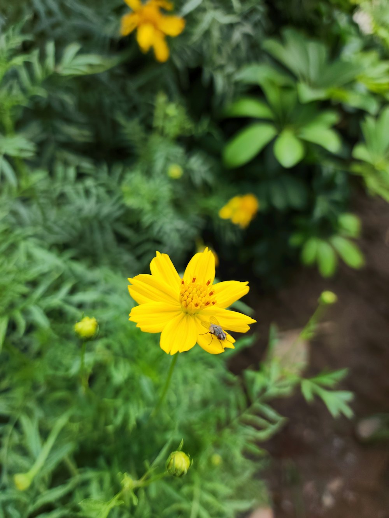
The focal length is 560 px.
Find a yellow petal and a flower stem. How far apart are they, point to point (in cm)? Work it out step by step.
Yellow petal: at (226, 318), depth ≈ 20.9 cm
Flower stem: at (166, 384), depth ≈ 21.0 cm
Offset in the image plane ≈ 3.4 cm
Depth offset = 21.0 - 20.9 = 0.1 cm
Total distance = √(offset in the image plane² + depth offset²) = √(3.4² + 0.1²) = 3.4 cm
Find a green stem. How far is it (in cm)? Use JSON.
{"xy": [48, 445], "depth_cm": 25.6}
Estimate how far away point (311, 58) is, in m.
0.371
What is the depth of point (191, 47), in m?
0.369
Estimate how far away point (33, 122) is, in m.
0.358
